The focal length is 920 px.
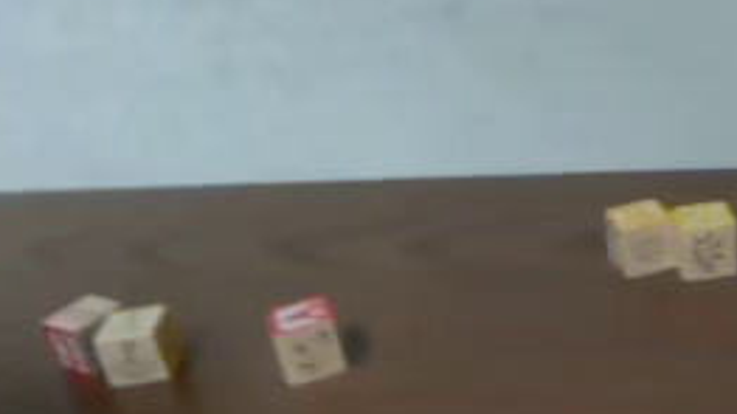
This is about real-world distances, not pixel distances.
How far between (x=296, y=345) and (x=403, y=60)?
9.55 inches

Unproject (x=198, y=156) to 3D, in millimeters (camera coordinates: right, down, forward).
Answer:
(-120, -35, 719)

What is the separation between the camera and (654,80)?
0.550 metres

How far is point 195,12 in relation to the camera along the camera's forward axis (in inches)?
26.27

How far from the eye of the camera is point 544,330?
0.441 meters

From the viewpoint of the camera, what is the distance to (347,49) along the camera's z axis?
0.631 meters

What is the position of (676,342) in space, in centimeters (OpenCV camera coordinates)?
(14.3, 6.2, 40.5)

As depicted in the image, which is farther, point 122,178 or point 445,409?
point 122,178

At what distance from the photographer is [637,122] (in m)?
0.565

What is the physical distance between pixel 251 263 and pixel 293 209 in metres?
0.071

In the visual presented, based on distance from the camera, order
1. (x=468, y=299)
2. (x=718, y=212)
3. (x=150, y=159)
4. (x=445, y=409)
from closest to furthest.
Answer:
(x=445, y=409), (x=718, y=212), (x=468, y=299), (x=150, y=159)

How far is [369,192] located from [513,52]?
0.140m

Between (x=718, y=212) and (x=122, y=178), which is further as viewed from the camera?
(x=122, y=178)

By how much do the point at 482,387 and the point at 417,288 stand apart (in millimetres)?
107

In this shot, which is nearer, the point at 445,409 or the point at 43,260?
the point at 445,409

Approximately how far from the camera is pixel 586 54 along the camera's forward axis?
0.562 m

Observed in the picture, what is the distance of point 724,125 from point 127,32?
1.367 feet

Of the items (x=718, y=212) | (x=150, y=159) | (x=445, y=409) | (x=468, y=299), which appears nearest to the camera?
(x=445, y=409)

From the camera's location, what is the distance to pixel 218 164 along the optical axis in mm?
716

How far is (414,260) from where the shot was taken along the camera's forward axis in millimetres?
543

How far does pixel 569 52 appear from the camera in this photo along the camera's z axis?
0.567 metres

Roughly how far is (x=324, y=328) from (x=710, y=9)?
290 mm

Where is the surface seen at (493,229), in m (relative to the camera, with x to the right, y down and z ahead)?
(0.077, 0.014, 0.554)
